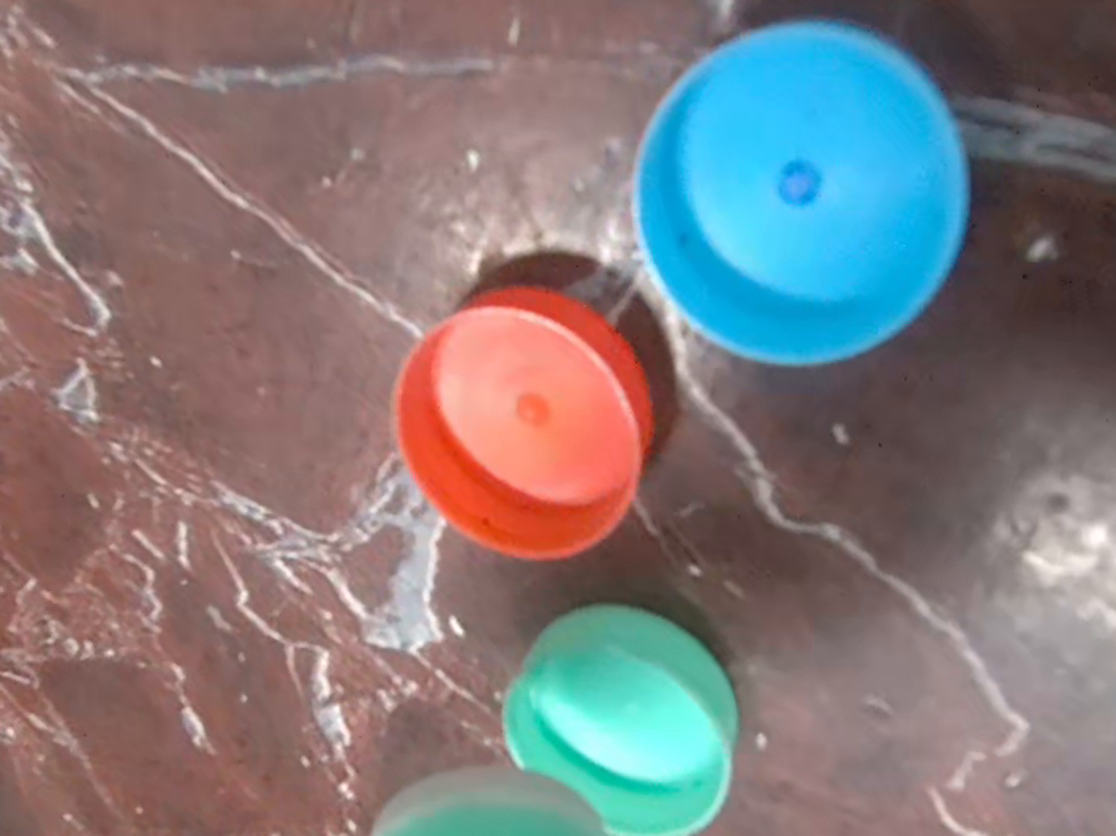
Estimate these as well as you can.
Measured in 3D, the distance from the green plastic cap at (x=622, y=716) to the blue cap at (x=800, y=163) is 6.3 cm.
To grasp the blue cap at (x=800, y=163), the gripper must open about 2.7 cm.
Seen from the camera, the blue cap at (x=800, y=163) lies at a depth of 9.2 cm.
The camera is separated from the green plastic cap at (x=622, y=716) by 12.5 cm.
